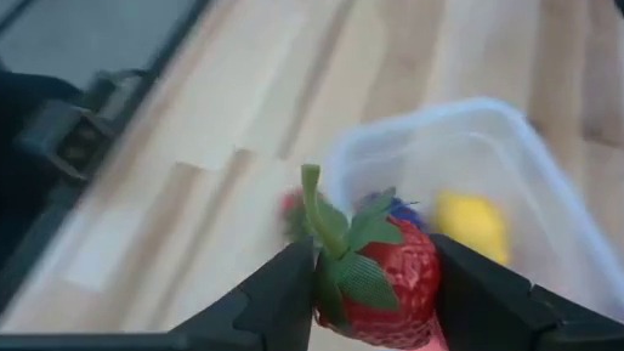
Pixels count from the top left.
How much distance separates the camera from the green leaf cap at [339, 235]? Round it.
0.10 metres

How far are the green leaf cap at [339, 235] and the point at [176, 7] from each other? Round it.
0.40 metres

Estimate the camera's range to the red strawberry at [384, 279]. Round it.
0.09 metres

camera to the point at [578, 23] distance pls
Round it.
0.37 metres

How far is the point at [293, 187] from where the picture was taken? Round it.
0.31 metres

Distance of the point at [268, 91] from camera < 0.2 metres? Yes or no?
no

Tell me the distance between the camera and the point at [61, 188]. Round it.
0.32 metres

